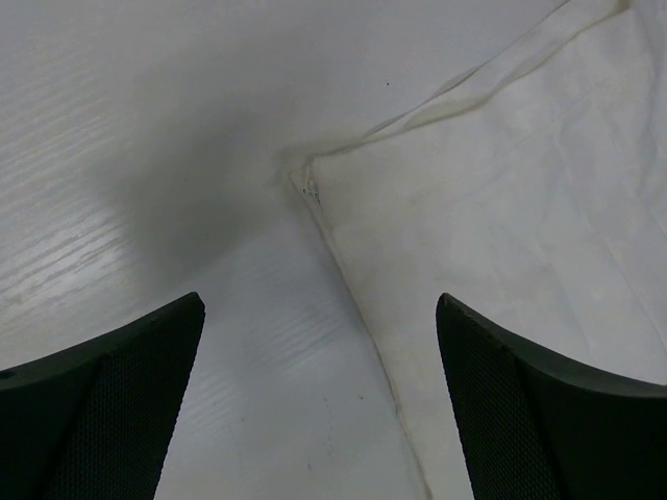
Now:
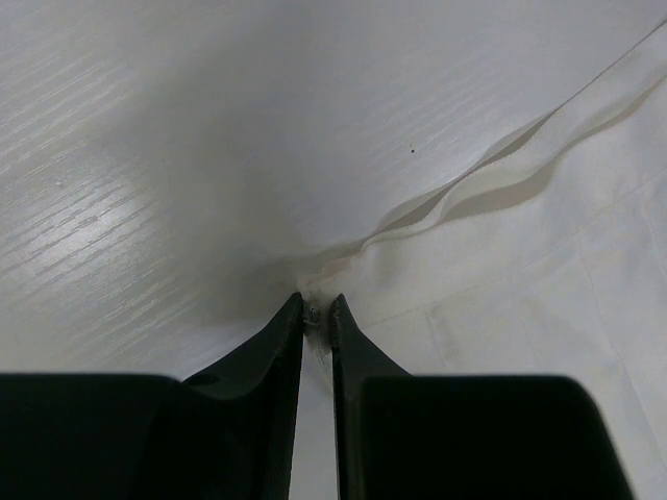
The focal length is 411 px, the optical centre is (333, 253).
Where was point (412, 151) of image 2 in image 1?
[387, 84]
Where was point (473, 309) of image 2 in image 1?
[436, 209]
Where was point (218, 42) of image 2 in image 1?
out of view
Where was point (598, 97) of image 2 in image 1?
[515, 56]
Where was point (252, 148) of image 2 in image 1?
[278, 69]
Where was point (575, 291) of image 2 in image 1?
[513, 202]
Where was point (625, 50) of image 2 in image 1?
[530, 26]
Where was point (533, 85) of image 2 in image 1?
[468, 44]
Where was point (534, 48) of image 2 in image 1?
[467, 18]
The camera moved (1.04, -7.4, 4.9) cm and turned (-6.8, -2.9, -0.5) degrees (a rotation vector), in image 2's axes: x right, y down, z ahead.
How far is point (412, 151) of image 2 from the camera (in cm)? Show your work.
Same point in image 1: (387, 84)
Lens distortion: small
With the camera's turn undone = (387, 84) rotated by (6.8, 2.9, 0.5) degrees = (414, 23)
Shift in y = 23 − 151 = -128 px
Pixels from centre = 23 − 253 = -230 px
Depth = (focal length × move down − pixels from centre × move ahead) / shift = (411 × (-7.4) − (-230) × 4.9) / (-128) = (-3041.4 − (-1127)) / (-128) = -1914.4 / (-128) = 15.0 cm
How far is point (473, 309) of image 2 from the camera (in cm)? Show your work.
Same point in image 1: (436, 209)
Lens distortion: small
With the camera's turn undone = (436, 209) rotated by (6.8, 2.9, 0.5) degrees = (461, 159)
Shift in y = 159 − 309 = -150 px
Pixels from centre = 159 − 253 = -94 px
Depth = (focal length × move down − pixels from centre × move ahead) / shift = (411 × (-7.4) − (-94) × 4.9) / (-150) = (-3041.4 − (-460.6)) / (-150) = -2580.8 / (-150) = 17.2 cm
